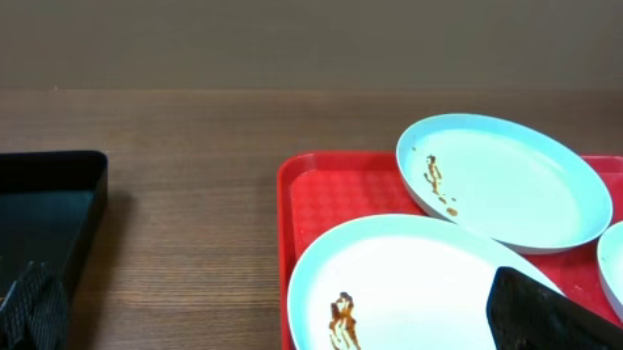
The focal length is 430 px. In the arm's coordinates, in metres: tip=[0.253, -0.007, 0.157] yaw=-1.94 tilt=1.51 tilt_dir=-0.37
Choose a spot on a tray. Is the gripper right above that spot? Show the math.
Tray: at (339, 186)
Going straight down, the gripper lands: below the picture
Offset right in the picture: about 0.064 m
Offset up in the picture: about 0.272 m
Picture right, in the arm's axes = (cos(yaw), sin(yaw)) = (cos(-1.94), sin(-1.94)) = (-0.361, -0.933)
Picture up, in the arm's axes = (-sin(yaw), cos(yaw)) = (0.933, -0.361)
Move = offset right * picture right + offset up * picture up = 0.064 * (-0.361, -0.933) + 0.272 * (0.933, -0.361) = (0.231, -0.158) m
Goal = tip + move = (0.253, -0.007) + (0.231, -0.158) = (0.484, -0.165) m
Length of the move = sqrt(0.231^2 + (-0.158)^2) = 0.280 m
Lined up (within 0.02 m)? 0.280 >= 0.02, so no
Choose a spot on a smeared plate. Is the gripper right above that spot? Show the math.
Smeared plate: at (493, 177)
Going straight down, the gripper lands: below the picture
Offset right in the picture: about 0.217 m
Offset up in the picture: about 0.280 m
Picture right, in the arm's axes = (cos(yaw), sin(yaw)) = (cos(-1.94), sin(-1.94)) = (-0.361, -0.933)
Picture up, in the arm's axes = (-sin(yaw), cos(yaw)) = (0.933, -0.361)
Move = offset right * picture right + offset up * picture up = 0.217 * (-0.361, -0.933) + 0.280 * (0.933, -0.361) = (0.183, -0.304) m
Goal = tip + move = (0.253, -0.007) + (0.183, -0.304) = (0.436, -0.311) m
Length of the move = sqrt(0.183^2 + (-0.304)^2) = 0.355 m
Lined up (within 0.02 m)? 0.355 >= 0.02, so no
